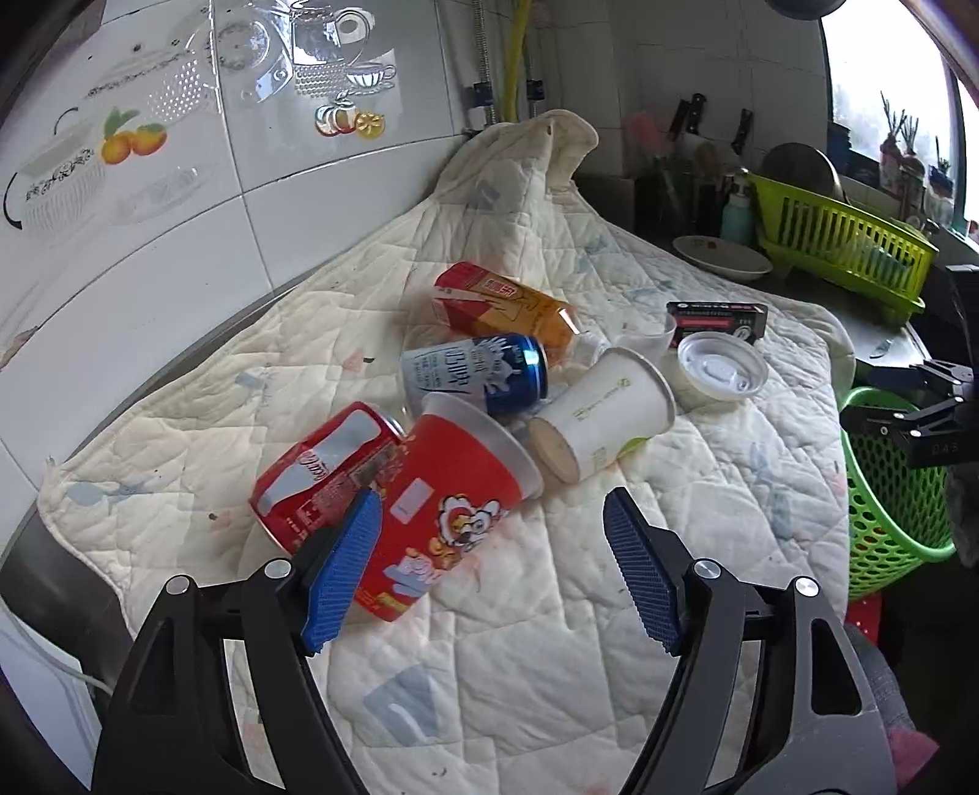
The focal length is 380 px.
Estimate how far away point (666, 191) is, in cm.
64.5
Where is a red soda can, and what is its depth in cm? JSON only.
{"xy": [325, 471], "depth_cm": 20.8}
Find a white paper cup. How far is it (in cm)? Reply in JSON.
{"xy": [603, 416], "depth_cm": 22.7}
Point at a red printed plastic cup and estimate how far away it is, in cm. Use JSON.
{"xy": [453, 508], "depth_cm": 17.9}
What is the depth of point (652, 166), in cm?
62.8
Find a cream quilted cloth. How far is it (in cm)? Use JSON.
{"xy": [612, 612], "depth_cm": 17.9}
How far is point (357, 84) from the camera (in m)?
0.298
